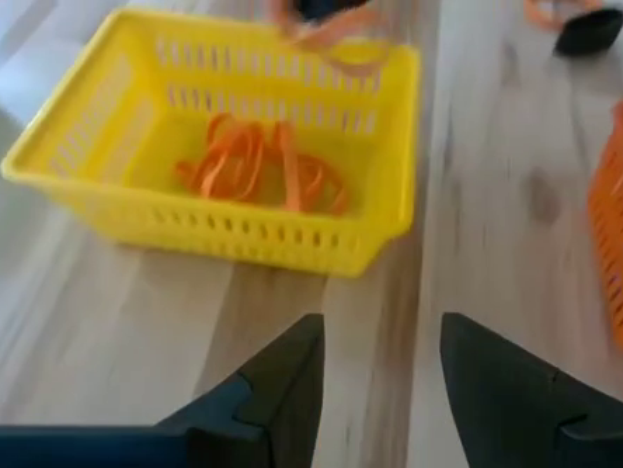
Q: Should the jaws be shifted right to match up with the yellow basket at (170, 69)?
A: No
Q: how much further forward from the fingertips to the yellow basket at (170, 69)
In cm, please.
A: 16.0cm
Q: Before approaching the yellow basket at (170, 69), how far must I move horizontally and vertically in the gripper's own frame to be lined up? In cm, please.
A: 10.4cm to the left and 6.7cm up
